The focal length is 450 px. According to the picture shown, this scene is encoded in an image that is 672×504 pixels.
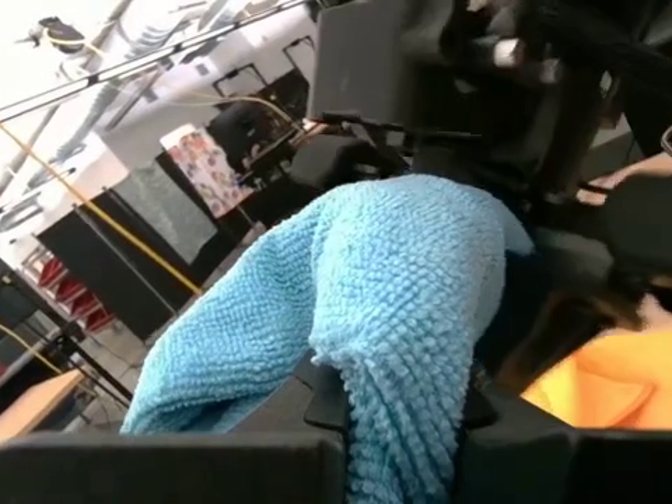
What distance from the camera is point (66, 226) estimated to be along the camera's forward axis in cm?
405.8

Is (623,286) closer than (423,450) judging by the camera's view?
No

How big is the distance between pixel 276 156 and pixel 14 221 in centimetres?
236.4

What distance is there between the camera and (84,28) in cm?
394.5

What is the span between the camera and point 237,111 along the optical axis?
445.6 centimetres

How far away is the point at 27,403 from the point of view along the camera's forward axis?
5.783 ft

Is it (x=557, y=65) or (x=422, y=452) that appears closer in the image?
(x=422, y=452)

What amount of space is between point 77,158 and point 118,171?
36.9cm

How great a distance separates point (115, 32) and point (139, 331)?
2.79 meters

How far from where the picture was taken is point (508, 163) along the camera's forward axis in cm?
14.1

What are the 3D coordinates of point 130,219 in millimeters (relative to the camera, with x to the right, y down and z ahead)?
(-2029, -325, 4489)

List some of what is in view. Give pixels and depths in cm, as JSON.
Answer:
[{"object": "held blue towel", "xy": [377, 308], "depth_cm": 7.6}]

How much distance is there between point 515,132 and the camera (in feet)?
0.45

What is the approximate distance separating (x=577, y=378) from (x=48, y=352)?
8.140 ft

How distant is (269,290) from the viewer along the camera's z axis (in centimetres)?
11.4

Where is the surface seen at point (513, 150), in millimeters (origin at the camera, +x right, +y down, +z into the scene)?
(54, -31, 139)

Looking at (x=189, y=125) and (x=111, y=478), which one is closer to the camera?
(x=111, y=478)

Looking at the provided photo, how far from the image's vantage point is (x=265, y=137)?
15.032 ft
